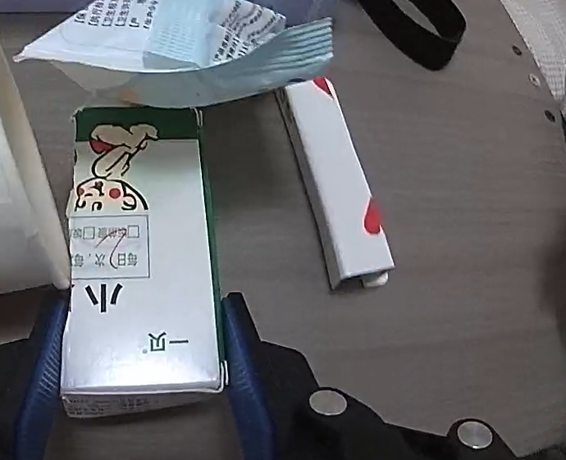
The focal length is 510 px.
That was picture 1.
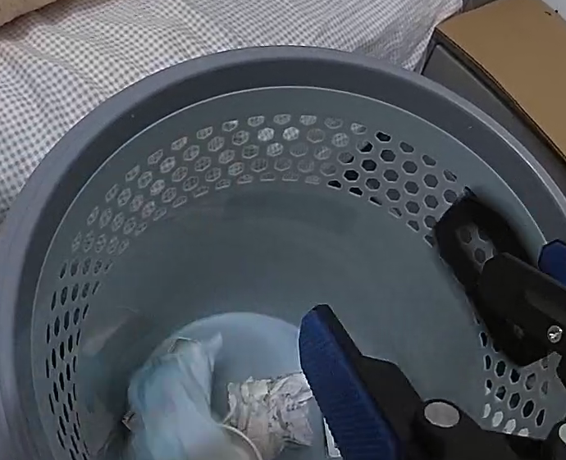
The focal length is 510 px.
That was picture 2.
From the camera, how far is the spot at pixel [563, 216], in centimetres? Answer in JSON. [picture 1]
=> {"answer_cm": 21.2}
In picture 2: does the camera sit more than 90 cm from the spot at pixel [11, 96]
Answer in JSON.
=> {"answer": false}
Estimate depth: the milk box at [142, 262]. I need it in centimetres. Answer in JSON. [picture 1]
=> {"answer_cm": 11.5}
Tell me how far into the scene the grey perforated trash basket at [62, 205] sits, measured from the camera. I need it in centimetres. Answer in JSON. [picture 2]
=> {"answer_cm": 17.8}
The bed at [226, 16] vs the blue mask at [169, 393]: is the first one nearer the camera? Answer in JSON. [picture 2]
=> {"answer": false}
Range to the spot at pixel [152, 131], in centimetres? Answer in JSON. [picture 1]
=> {"answer_cm": 13.1}
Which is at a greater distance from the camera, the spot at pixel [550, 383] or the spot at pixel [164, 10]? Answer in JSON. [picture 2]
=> {"answer": "spot at pixel [164, 10]"}
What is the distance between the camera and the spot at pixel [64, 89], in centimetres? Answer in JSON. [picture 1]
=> {"answer_cm": 16.3}
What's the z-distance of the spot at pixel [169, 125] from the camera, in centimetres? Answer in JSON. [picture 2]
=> {"answer_cm": 22.4}
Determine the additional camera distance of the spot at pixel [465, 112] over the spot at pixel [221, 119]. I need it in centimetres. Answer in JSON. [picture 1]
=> {"answer_cm": 4.2}
